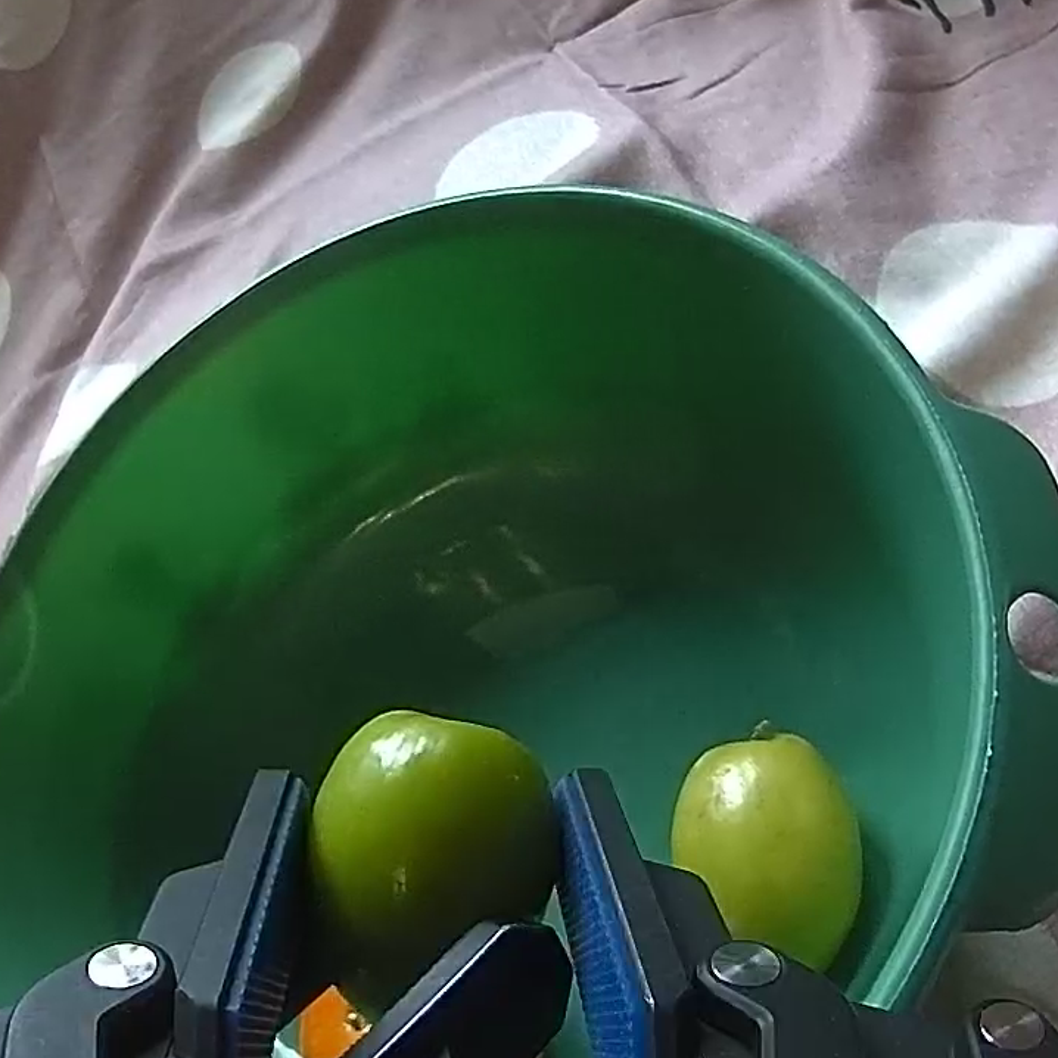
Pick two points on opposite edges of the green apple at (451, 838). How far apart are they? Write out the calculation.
True size ≈ 3.0 cm
Endpoints: (310, 866), (555, 819)
Size in the image = √((555 − 310)² + (866 − 819)²) = 249 px
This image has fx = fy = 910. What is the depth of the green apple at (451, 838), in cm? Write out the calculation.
Depth = focal length × true size / size in the image = 910 × 3.0 / 249 = 11.0 cm
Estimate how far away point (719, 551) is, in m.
0.189
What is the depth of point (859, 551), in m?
0.153
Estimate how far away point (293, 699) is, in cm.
23.1
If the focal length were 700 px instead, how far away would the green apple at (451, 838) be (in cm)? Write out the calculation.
Depth = focal length × true size / size in the image = 700 × 3.0 / 249 = 8.4 cm
